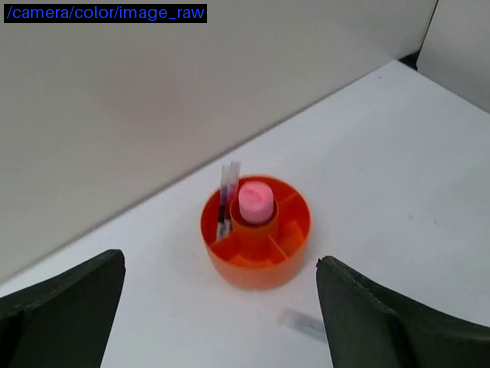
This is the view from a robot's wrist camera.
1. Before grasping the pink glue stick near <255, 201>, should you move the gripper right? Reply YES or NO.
YES
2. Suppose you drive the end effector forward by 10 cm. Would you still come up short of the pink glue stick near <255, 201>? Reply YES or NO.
YES
